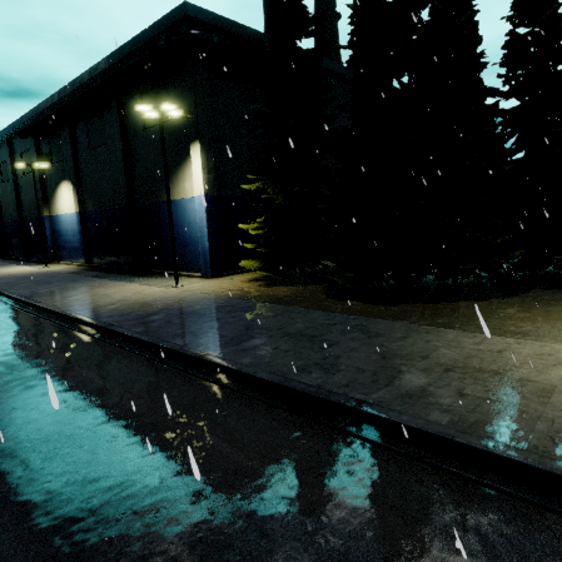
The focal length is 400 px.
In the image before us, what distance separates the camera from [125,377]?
34.3ft

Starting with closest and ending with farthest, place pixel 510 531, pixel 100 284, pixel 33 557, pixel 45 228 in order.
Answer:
pixel 510 531
pixel 33 557
pixel 100 284
pixel 45 228

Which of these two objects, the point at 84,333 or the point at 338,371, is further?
the point at 84,333

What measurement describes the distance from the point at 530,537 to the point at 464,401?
108 inches

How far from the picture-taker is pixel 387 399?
24.0 ft

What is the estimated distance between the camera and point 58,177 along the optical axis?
43.0 meters

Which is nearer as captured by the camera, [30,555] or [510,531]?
[510,531]

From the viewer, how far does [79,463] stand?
22.5ft

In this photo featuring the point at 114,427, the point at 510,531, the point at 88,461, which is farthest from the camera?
the point at 114,427

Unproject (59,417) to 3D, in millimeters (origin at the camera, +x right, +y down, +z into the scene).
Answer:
(-4366, 2709, 8601)

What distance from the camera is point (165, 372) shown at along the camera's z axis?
10540mm

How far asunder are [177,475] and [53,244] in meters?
47.6

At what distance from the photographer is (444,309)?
13810 millimetres

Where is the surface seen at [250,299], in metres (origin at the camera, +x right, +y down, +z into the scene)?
(-1.26, 0.82, 18.23)

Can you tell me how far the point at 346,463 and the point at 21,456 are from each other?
17.8 feet

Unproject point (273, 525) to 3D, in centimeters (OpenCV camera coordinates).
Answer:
(-6, 296, 505)

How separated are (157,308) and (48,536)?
12198mm

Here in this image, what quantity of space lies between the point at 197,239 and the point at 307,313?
48.3 feet

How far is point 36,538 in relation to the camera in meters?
5.33

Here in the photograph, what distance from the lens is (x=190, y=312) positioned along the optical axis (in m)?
16.0

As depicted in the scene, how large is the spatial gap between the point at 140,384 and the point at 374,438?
586 centimetres

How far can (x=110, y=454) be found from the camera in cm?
702

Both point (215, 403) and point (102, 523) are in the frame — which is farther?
point (215, 403)
